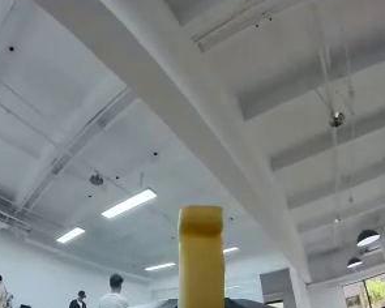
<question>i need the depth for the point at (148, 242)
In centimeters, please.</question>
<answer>Approx. 565.4 cm</answer>
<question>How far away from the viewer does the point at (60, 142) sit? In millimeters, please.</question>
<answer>Approx. 2905 mm</answer>
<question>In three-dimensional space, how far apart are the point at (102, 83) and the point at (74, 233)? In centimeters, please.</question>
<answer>Approx. 322.9 cm</answer>
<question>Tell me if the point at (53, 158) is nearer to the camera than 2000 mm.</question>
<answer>No</answer>
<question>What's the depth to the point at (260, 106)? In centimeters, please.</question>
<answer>Approx. 283.5 cm</answer>
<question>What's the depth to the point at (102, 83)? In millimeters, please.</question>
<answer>Approx. 2387 mm</answer>
